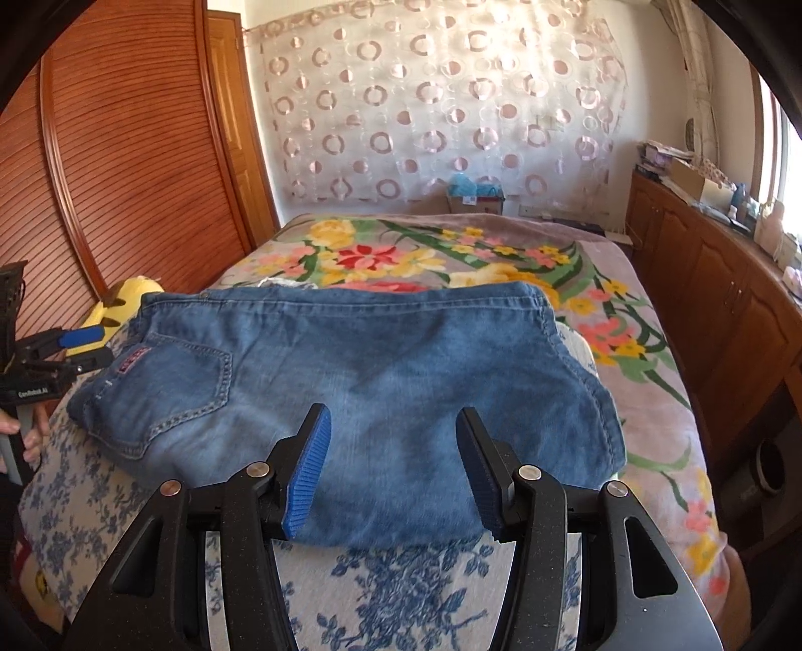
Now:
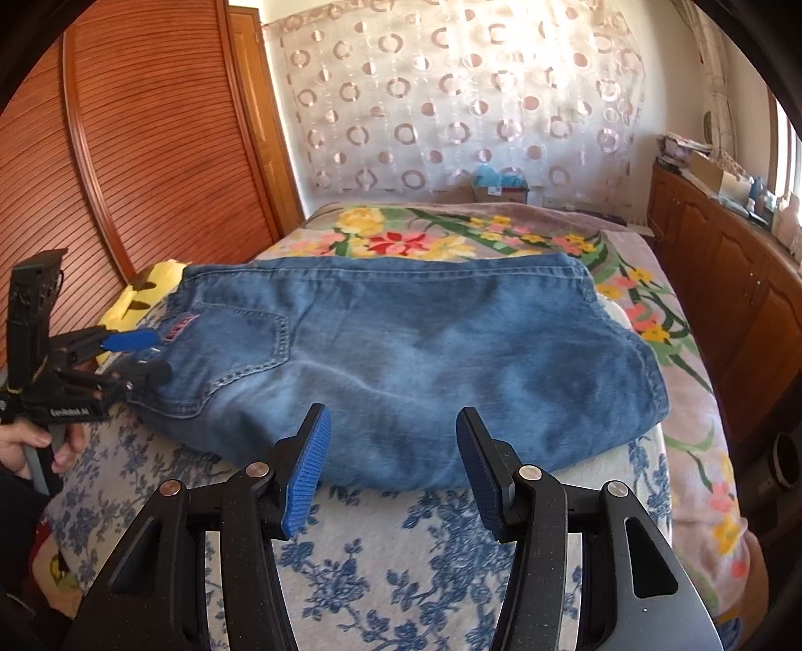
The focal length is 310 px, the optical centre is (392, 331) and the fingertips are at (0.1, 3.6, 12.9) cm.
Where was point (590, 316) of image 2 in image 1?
[546, 353]
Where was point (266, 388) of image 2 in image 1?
[199, 437]
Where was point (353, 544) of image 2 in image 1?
[286, 586]
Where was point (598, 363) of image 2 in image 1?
[546, 413]
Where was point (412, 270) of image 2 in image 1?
[358, 303]
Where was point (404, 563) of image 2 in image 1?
[332, 608]
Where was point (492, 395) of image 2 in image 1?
[421, 452]
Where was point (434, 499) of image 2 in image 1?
[362, 550]
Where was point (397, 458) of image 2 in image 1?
[315, 517]
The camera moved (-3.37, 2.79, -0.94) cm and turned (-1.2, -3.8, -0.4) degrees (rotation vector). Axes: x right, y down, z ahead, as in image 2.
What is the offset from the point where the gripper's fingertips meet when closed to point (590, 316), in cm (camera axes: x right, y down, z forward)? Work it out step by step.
In image 1: (546, 353)
Lens distortion: too large to triangulate
Estimated depth ≈ 23.8 cm
Right of the camera ≈ 18.0 cm
Down from the camera ≈ -1.4 cm
From the fingertips = (right, down, depth) − fingertips = (18.0, -1.4, 23.8) − (0.1, 3.6, 12.9) = (17.9, -5.0, 10.9) cm
Between the fingers? no
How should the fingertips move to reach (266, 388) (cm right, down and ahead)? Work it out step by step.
In image 1: (199, 437)
Lens distortion: too large to triangulate
Estimated depth ≈ 17.9 cm
Right of the camera ≈ -7.8 cm
Down from the camera ≈ 3.5 cm
From the fingertips = (right, down, depth) − fingertips = (-7.8, 3.5, 17.9) − (0.1, 3.6, 12.9) = (-7.9, -0.1, 5.0) cm
Between the fingers? no
